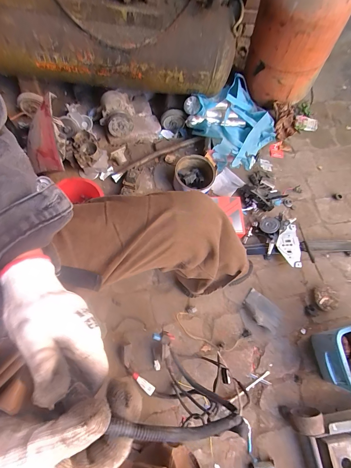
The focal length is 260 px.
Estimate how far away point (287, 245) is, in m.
0.929
